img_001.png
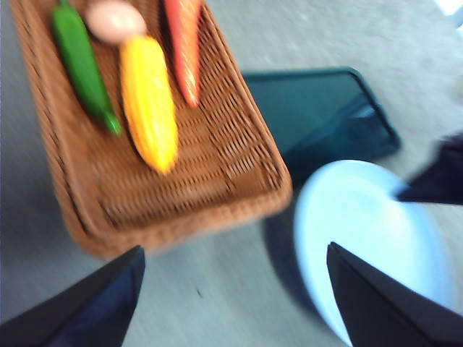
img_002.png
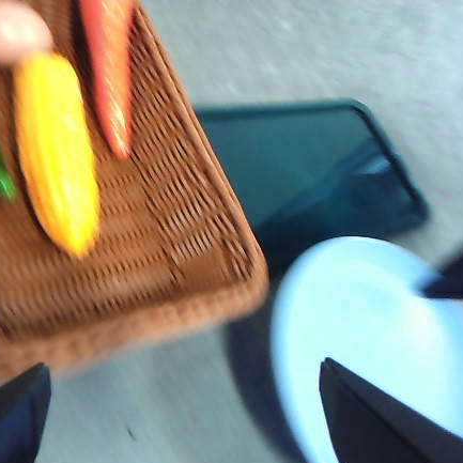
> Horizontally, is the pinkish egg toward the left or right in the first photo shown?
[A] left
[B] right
[A] left
